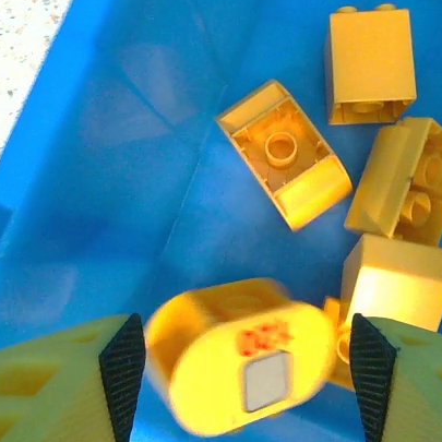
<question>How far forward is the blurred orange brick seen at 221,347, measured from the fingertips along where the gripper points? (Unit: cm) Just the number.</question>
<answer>2.8</answer>
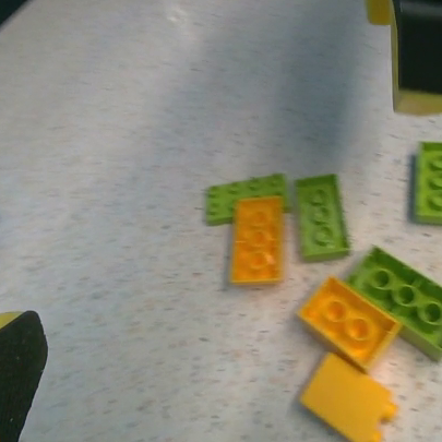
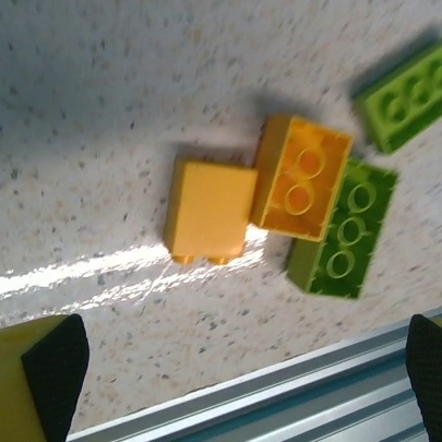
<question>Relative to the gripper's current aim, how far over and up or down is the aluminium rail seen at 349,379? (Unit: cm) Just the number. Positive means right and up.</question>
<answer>+6.1, -14.5</answer>
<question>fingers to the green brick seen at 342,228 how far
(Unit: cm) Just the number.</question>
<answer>11.0</answer>
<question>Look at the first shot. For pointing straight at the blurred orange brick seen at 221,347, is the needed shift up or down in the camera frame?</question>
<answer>down</answer>
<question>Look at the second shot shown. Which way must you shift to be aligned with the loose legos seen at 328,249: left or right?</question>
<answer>right</answer>
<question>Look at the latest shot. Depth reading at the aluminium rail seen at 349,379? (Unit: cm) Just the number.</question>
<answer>25.0</answer>
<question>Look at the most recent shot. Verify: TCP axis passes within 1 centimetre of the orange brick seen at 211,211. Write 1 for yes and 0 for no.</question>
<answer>0</answer>
